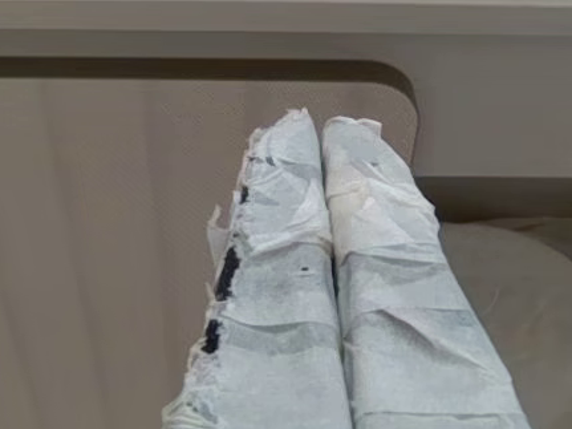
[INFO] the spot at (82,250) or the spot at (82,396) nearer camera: the spot at (82,250)
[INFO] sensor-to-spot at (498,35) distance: 37.8 cm
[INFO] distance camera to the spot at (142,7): 35.7 cm
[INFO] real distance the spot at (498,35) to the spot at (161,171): 16.6 cm
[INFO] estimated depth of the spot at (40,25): 36.1 cm
